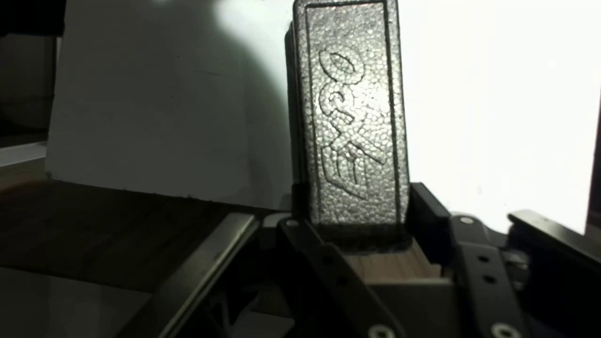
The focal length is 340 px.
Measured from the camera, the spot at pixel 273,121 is 19cm away.
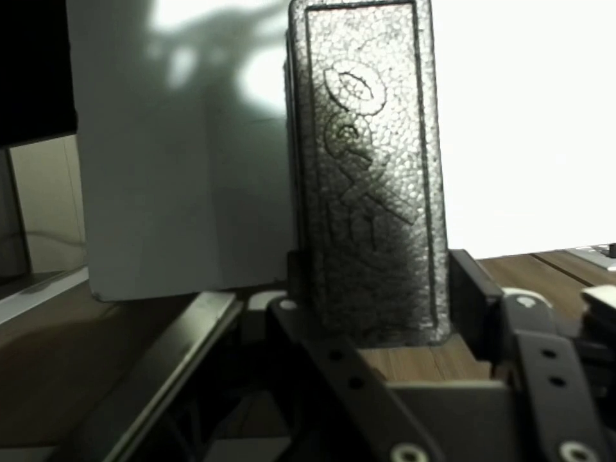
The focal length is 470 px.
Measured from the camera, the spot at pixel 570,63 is 19cm away.
